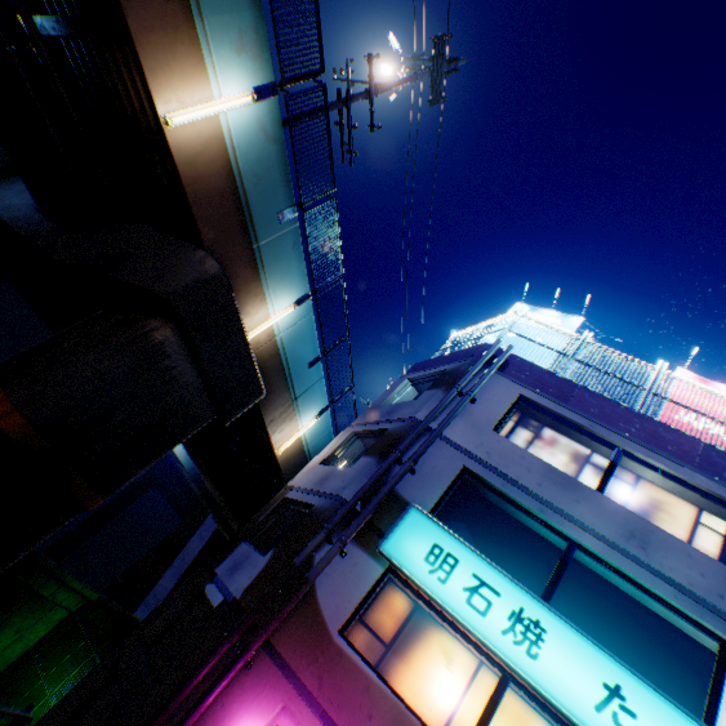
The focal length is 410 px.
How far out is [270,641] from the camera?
8.10 m

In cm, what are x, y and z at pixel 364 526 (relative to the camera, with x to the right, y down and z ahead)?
(2, 369, 954)

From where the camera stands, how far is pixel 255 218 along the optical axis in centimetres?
908

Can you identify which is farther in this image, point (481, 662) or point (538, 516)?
point (538, 516)

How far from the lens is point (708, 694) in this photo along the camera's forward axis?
7.46 metres

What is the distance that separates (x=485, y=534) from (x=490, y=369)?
452 centimetres

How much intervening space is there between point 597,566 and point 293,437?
30.4 feet

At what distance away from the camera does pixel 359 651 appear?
316 inches

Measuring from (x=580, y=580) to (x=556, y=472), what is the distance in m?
2.28

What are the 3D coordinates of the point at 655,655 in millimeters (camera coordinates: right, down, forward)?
(5568, 5559, 8293)

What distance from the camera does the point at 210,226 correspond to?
836 cm

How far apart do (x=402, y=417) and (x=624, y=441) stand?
18.6 ft

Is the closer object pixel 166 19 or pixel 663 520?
pixel 166 19

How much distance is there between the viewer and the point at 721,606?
8.23 m

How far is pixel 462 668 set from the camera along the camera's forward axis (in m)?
8.23

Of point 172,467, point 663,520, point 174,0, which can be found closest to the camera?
point 174,0

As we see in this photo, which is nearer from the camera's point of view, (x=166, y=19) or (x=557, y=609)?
(x=166, y=19)

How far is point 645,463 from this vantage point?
34.4ft

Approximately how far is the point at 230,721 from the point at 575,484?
27.7 feet

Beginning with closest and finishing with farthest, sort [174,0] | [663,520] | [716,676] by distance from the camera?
[174,0], [716,676], [663,520]

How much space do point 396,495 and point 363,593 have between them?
2220mm

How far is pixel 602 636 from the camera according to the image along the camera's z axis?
28.0 ft

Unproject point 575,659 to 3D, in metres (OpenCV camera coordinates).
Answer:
(3.76, 5.23, 7.67)
